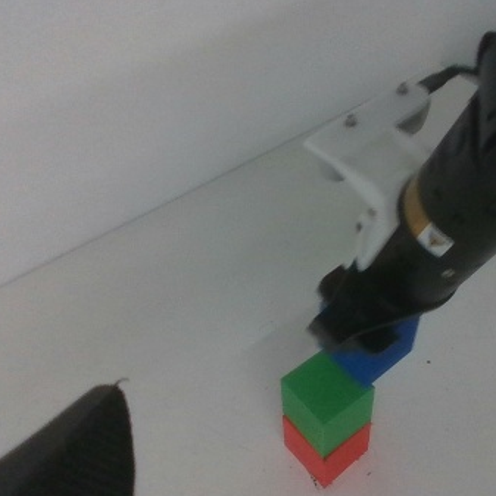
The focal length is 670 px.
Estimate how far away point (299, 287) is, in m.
0.692
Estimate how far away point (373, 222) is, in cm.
33.7
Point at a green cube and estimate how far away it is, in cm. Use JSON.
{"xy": [328, 402], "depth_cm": 46.9}
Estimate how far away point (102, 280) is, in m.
0.700
